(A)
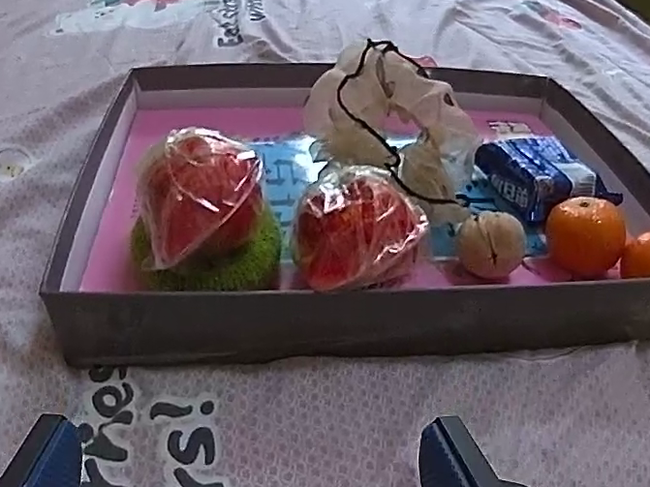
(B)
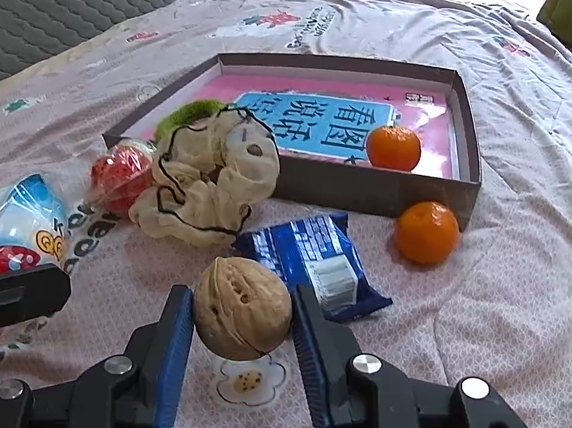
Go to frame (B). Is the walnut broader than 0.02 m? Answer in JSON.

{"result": true}

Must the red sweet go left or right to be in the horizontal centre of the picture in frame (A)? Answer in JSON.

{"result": "right"}

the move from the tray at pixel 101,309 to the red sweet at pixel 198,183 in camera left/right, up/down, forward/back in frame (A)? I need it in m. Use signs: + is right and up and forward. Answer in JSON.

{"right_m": 0.035, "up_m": 0.046, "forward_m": 0.006}

